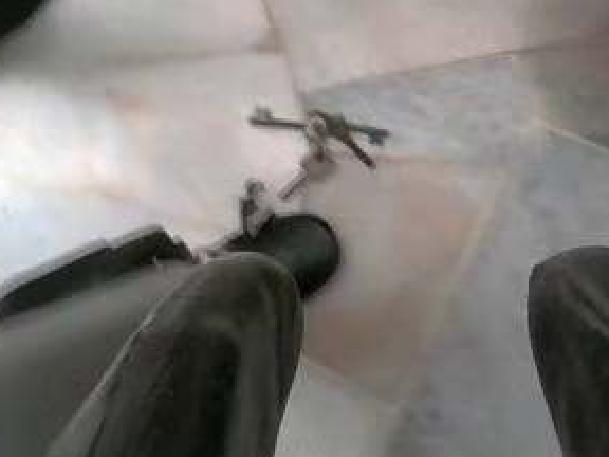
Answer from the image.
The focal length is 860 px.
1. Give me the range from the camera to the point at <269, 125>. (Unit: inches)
About 25.9 in.
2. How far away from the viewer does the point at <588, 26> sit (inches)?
Depth: 24.6 in.
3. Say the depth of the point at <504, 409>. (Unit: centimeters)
Maybe 63.8 cm.
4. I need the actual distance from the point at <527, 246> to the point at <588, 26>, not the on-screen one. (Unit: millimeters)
Somewhere around 173 mm.
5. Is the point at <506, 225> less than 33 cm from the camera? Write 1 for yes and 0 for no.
0
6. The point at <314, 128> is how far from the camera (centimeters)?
Approximately 65.3 cm.
